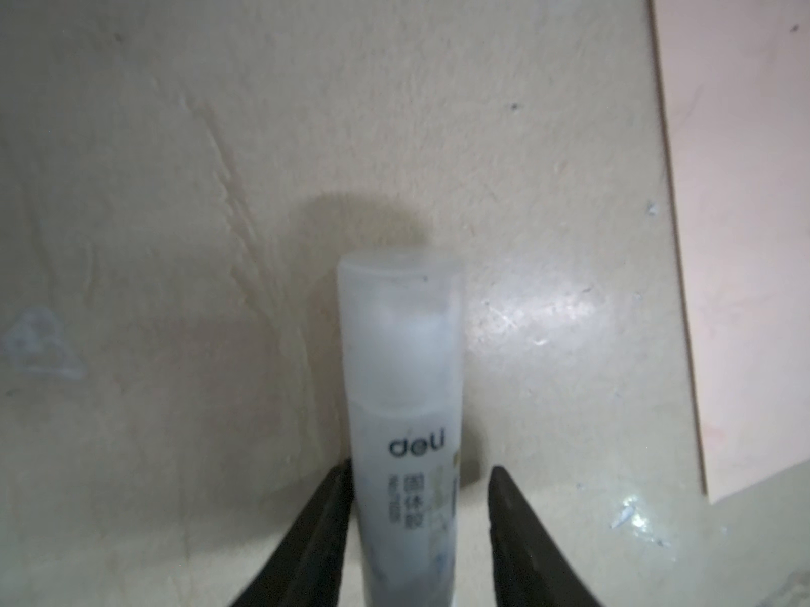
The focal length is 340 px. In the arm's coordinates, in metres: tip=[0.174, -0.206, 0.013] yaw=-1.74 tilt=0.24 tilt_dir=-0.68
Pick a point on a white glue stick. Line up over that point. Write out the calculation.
White glue stick: at (403, 420)
Going straight down, the gripper lands at: (414, 489)
Gap right in the picture ≈ -0.005 m
Gap up in the picture ≈ 0.033 m
Picture right, in the arm's axes = (cos(yaw), sin(yaw)) = (cos(-1.74), sin(-1.74)) = (-0.168, -0.986)
Picture up, in the arm's axes = (-sin(yaw), cos(yaw)) = (0.986, -0.168)
Move = gap right × picture right + gap up × picture up = -0.005 × (-0.168, -0.986) + 0.033 × (0.986, -0.168) = (0.033, -0.001) m
Target = tip + move = (0.174, -0.206) + (0.033, -0.001) = (0.207, -0.207) m
Length of the move = √(0.033² + (-0.001)²) = 0.033 m
Already lined up (within 0.02 m)? 0.033 ≥ 0.02, so no
